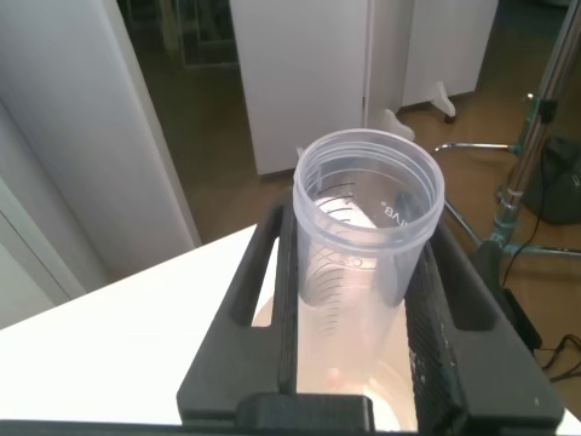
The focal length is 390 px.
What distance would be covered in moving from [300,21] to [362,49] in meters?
0.222

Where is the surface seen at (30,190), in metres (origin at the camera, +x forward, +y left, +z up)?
(0.750, 0.477, 0.050)

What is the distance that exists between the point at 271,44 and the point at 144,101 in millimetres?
510

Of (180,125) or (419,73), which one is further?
(180,125)

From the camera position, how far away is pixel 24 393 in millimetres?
215

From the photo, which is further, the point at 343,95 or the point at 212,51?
the point at 212,51

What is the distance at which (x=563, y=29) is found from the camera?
63.2 cm

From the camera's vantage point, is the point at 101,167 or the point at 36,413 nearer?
the point at 36,413

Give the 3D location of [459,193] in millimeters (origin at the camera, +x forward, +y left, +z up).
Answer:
(1313, -581, 85)

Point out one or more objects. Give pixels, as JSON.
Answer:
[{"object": "clear ribbed plastic tube", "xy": [362, 230]}]

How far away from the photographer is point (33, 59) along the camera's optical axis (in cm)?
73.3

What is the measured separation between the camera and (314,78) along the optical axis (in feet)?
4.083

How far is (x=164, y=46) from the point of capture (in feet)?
7.965

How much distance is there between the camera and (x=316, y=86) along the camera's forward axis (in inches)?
49.77

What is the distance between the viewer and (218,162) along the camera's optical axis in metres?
1.585

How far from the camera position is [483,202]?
1.275m

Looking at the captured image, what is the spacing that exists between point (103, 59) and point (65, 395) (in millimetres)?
648

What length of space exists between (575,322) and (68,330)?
1133mm
